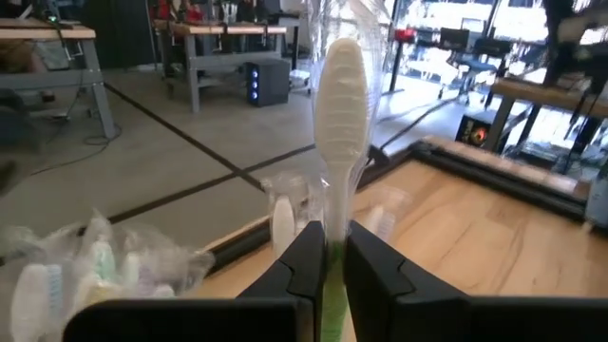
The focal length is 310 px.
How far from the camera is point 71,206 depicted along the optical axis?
1.859 metres

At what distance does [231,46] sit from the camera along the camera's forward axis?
3.601 m

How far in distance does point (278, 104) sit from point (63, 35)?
218.9 cm

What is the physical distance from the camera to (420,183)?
1.899 ft

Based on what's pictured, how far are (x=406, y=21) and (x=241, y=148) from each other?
133.49 inches

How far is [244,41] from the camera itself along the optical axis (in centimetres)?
362.4

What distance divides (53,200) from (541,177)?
7.940ft

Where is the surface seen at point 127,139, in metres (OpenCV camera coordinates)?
(-1.599, -0.314, 2.740)

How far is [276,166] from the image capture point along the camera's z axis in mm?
2488

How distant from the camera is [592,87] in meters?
1.376

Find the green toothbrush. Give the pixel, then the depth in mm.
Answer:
[339, 142], 83 mm

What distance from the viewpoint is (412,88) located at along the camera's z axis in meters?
4.611

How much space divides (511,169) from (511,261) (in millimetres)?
301

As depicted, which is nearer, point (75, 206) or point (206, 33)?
point (75, 206)

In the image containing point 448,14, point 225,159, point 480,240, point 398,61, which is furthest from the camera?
point 398,61

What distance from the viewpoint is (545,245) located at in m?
0.443

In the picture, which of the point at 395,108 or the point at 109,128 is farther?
the point at 395,108

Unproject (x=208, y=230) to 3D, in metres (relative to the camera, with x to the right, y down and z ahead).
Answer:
(-0.558, 0.322, 1.757)
